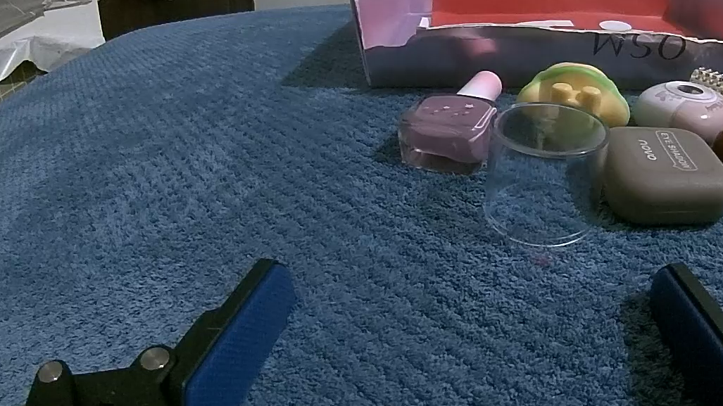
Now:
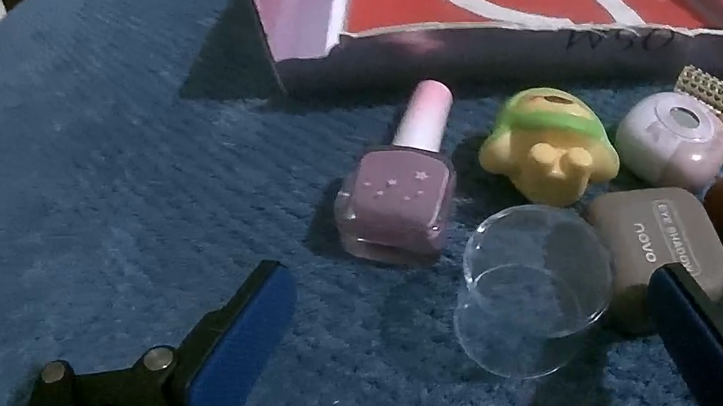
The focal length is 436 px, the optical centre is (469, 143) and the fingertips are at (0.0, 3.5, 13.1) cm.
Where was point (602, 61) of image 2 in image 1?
[629, 73]
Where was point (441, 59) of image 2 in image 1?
[495, 60]
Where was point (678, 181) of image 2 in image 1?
[683, 127]
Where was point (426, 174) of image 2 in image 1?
[472, 105]
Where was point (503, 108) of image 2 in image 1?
[537, 75]
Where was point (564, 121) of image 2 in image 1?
[580, 72]
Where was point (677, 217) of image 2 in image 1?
[678, 139]
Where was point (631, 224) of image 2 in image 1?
[636, 140]
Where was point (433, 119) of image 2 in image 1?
[484, 88]
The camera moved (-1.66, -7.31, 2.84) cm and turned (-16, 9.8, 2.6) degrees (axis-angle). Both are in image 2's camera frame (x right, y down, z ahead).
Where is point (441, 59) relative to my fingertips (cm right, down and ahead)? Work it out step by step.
Match in image 1: (495, 60)
Lens distortion: small
Corrected for the turn = (495, 60) rotated by (16, -9.8, -2.6) degrees = (411, -78)
Disparity in y = -78 − 59 = -137 px
Pixels from centre = -78 − 143 = -221 px
Depth = (focal length × move down − pixels from centre × move ahead) / disparity = (436 × (-7.31) − (-221) × 2.84) / (-137) = (-3187.16 − (-627.64)) / (-137) = -2559.52 / (-137) = 18.7 cm
Right of the camera = (x − centre x) × depth / focal length = (441 − 469) × 18.7 / 436 = -1.2 cm
Down from the camera = (y − centre y) × depth / focal length = (59 − 143) × 18.7 / 436 = -3.6 cm
From the fingertips = (right, down, depth) − fingertips = (-1.2, -3.6, 18.7) − (0.0, 3.5, 13.1) = (-1.2, -7.1, 5.6) cm
Between the fingers? no
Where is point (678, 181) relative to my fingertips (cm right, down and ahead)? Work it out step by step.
Match in image 1: (683, 127)
Lens distortion: large, but it mostly cancels out here
Corrected for the turn = (683, 127) rotated by (16, -9.8, -2.6) degrees = (601, -3)
Disparity in y = -3 − 181 = -184 px
Pixels from centre = -3 − 143 = -146 px
Depth = (focal length × move down − pixels from centre × move ahead) / disparity = (436 × (-7.31) − (-146) × 2.84) / (-184) = (-3187.16 − (-414.64)) / (-184) = -2772.52 / (-184) = 15.1 cm
Right of the camera ≈ 7.9 cm
Down from the camera ≈ 1.5 cm
From the fingertips = (right, down, depth) − fingertips = (7.9, 1.5, 15.1) − (0.0, 3.5, 13.1) = (7.9, -2.0, 2.0) cm
Between the fingers? no
